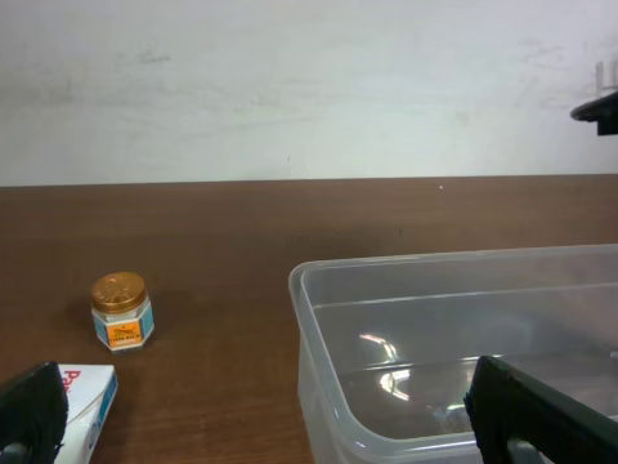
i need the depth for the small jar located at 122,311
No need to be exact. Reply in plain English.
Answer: Measured from the camera, the small jar located at 122,311 is 12 in away.
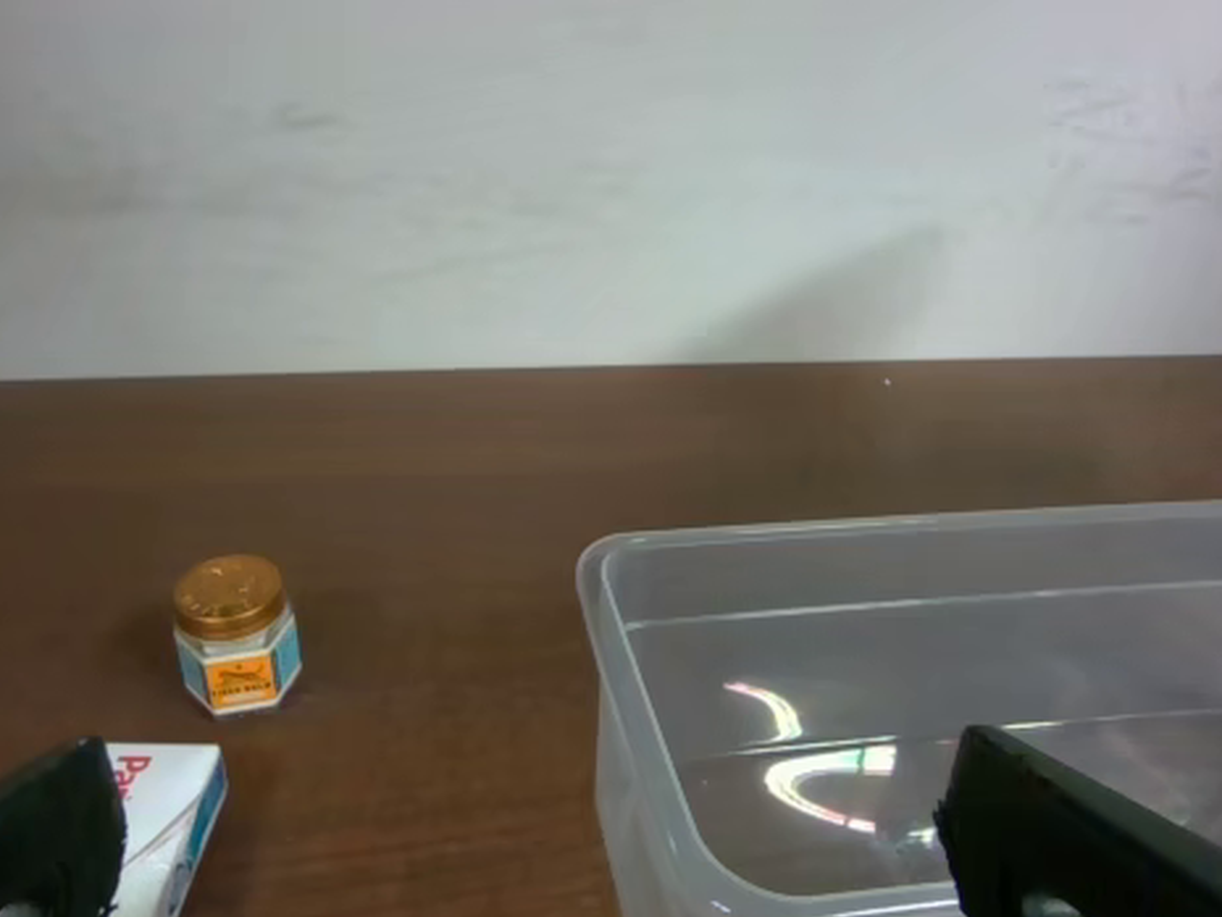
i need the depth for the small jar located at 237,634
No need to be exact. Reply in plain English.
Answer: Measured from the camera, the small jar located at 237,634 is 12 in away.
